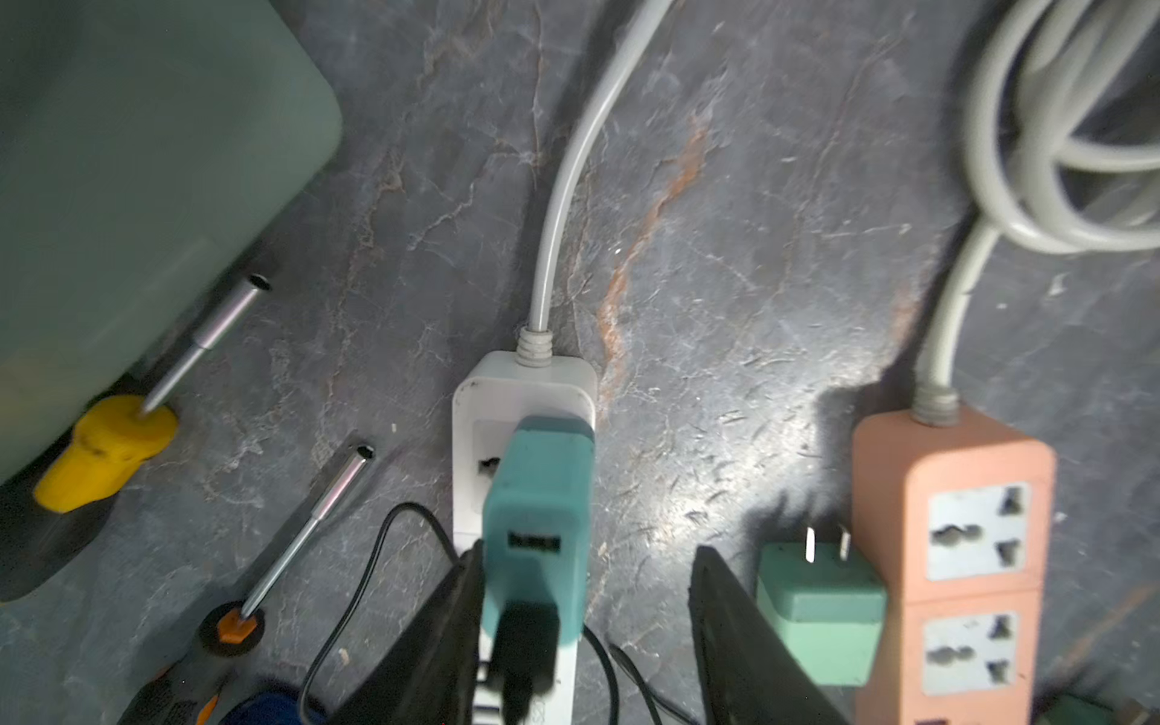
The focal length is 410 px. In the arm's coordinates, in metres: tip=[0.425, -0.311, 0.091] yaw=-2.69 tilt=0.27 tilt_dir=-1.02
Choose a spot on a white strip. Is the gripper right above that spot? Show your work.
White strip: pixel (524, 389)
Where the gripper would land: (586, 572)
Offset right in the image ≈ -0.021 m
Offset up in the image ≈ 0.030 m
Image right, in the arm's axes = (cos(yaw), sin(yaw)) = (cos(-2.69), sin(-2.69)) = (-0.900, -0.436)
Image up, in the arm's axes = (-sin(yaw), cos(yaw)) = (0.436, -0.900)
Move = offset right * image right + offset up * image up = -0.021 * (-0.900, -0.436) + 0.030 * (0.436, -0.900) = (0.032, -0.018) m
Goal = tip + move = (0.425, -0.311) + (0.032, -0.018) = (0.457, -0.329) m
Distance to move = sqrt(0.032^2 + (-0.018)^2) = 0.037 m
Lined up (within 0.02 m)? 0.037 >= 0.02, so no
